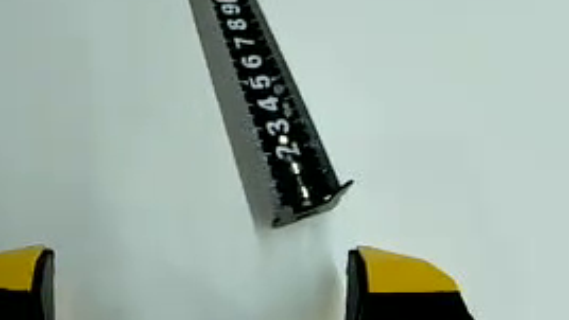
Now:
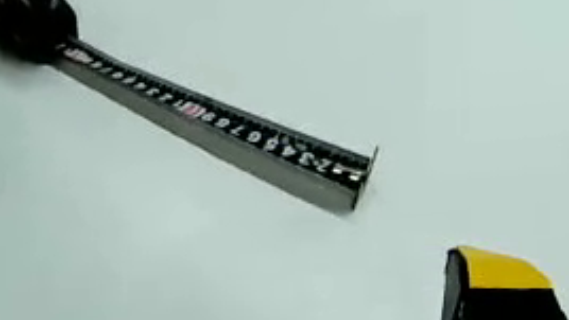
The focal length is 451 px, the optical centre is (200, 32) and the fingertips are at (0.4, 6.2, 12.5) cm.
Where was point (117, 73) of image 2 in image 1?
out of view
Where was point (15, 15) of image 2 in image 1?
out of view
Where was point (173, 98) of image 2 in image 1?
out of view
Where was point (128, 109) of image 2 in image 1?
out of view
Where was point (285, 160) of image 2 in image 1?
[256, 114]
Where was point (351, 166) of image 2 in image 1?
[313, 177]
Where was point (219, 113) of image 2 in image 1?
[245, 12]
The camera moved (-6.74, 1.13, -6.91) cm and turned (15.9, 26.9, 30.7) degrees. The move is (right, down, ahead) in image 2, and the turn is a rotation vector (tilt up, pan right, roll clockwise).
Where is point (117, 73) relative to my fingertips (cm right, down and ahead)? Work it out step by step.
Same point in image 1: out of view, so can't triangulate
Depth ≈ 28.0 cm
Right of the camera = (x − centre x) × depth / focal length = (117 − 200) × 28.0 / 451 = -5.2 cm
Down from the camera = (y − centre y) × depth / focal length = (73 − 32) × 28.0 / 451 = 2.5 cm
Offset = (right, down, depth) − fingertips = (-5.2, 2.5, 28.0) − (0.4, 6.2, 12.5) = (-5.6, -3.7, 15.5) cm
Would closing now pinch that exact spot? no
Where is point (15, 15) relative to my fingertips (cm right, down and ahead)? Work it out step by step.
Same point in image 1: out of view, so can't triangulate
Depth ≈ 29.3 cm
Right of the camera ≈ -12.7 cm
Down from the camera ≈ -1.1 cm
Offset = (right, down, depth) − fingertips = (-12.7, -1.1, 29.3) − (0.4, 6.2, 12.5) = (-13.1, -7.3, 16.8) cm
Would closing now pinch that exact spot? no
